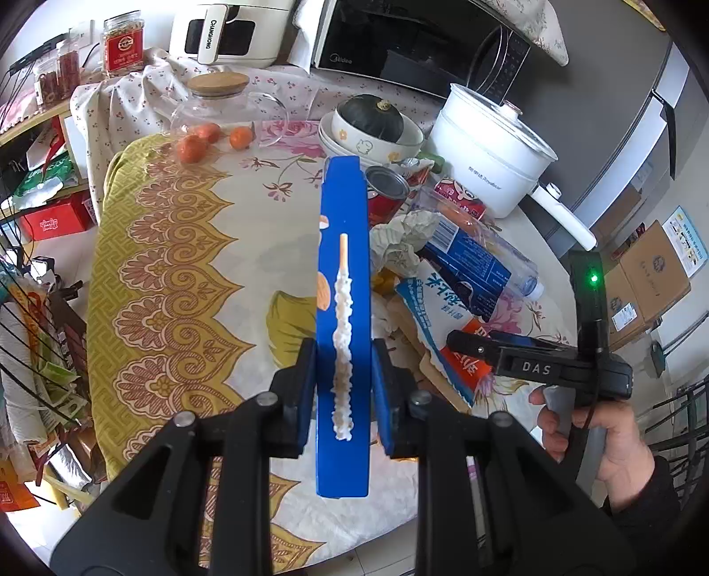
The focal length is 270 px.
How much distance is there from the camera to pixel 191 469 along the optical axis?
5.1 centimetres

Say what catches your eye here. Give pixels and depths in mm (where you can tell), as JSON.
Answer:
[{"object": "flat blue biscuit box", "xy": [343, 310], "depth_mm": 118}, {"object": "dark squash", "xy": [372, 124], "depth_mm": 340}, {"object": "microwave", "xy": [399, 40]}, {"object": "upright open can", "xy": [385, 195], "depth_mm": 255}, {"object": "white electric pot", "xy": [492, 146], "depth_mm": 334}]

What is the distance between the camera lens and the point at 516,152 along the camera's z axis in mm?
320

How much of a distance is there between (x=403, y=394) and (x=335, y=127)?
390mm

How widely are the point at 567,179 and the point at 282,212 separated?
2.283 feet

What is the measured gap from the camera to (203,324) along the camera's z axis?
0.217 meters

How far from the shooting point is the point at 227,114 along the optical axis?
285 mm

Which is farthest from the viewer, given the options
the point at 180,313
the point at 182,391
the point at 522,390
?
the point at 522,390

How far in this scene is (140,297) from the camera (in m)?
0.208

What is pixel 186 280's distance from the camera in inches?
9.23

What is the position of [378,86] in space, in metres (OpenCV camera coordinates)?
(0.072, -0.386, 0.444)

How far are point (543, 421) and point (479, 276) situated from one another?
0.175 metres

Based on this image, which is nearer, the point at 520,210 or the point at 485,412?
the point at 485,412

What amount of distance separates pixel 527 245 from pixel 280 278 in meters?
0.472

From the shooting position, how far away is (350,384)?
0.358ft

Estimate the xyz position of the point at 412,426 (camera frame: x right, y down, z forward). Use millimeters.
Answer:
(21, 45, 72)

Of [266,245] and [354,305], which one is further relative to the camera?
[266,245]

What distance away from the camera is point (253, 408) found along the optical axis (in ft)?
0.241
